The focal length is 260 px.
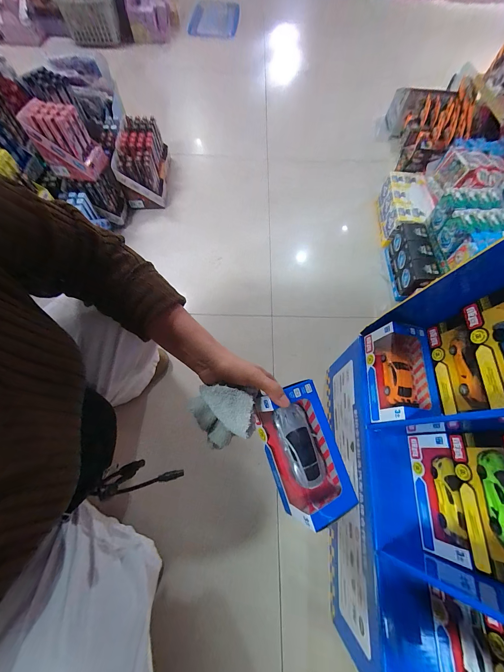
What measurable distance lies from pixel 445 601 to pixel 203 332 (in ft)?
1.63

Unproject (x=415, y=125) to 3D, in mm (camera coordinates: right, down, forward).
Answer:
(687, -887, 1107)

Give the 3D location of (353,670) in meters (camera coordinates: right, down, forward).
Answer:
(0.196, 0.645, 0.507)

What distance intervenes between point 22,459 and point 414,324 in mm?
544

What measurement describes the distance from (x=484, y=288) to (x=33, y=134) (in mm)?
1144

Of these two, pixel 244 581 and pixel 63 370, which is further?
pixel 244 581

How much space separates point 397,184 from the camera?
0.94 m

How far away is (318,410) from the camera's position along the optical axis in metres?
0.36

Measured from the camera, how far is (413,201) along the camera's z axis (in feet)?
2.84

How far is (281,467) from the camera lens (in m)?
0.36

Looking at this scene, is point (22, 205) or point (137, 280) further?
point (137, 280)

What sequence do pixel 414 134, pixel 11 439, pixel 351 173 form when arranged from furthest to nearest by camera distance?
pixel 351 173 → pixel 414 134 → pixel 11 439

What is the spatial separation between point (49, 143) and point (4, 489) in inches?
38.48

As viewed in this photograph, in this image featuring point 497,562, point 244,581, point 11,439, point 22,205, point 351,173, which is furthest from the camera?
point 351,173

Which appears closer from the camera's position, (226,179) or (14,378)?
(14,378)

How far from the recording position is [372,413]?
0.46 m

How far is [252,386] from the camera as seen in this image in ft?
1.12

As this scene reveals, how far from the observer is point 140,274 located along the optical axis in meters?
0.34

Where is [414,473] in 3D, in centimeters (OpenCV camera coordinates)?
(27.0, 22.9, 43.9)

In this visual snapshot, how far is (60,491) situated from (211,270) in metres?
0.79

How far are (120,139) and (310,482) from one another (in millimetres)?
1256

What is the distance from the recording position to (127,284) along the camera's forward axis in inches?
12.66

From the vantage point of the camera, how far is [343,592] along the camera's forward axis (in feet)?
1.63
